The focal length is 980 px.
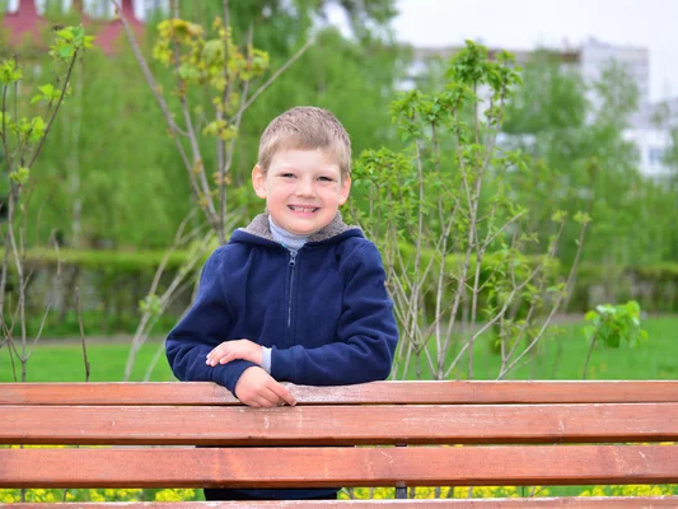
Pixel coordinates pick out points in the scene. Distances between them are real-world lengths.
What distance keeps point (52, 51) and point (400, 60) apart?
74.2 feet

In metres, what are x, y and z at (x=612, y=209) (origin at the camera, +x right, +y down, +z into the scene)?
(6.32, -1.04, 22.77)

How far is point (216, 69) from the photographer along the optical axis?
16.5 ft

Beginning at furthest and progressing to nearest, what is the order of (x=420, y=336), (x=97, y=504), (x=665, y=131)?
1. (x=665, y=131)
2. (x=420, y=336)
3. (x=97, y=504)

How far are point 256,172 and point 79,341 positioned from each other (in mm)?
13507

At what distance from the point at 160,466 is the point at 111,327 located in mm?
15566

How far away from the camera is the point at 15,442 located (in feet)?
8.15

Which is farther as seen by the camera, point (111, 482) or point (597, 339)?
point (597, 339)

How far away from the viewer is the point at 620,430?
100 inches

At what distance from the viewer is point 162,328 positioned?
17.3m

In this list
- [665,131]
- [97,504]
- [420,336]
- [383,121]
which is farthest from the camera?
[665,131]

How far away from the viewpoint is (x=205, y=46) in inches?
195

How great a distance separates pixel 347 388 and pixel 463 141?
174cm

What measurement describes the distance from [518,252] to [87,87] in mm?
17384

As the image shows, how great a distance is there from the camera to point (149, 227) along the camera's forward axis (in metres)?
20.7

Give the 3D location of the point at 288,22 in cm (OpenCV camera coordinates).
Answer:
(-108, -492, 2082)

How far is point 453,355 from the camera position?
20.0 ft

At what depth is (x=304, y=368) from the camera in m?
2.51

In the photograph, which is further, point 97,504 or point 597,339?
point 597,339

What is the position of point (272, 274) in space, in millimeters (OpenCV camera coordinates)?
(-180, 54, 2664)

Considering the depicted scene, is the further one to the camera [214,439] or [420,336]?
[420,336]

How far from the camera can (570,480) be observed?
2501 mm

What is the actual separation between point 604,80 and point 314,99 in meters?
15.8
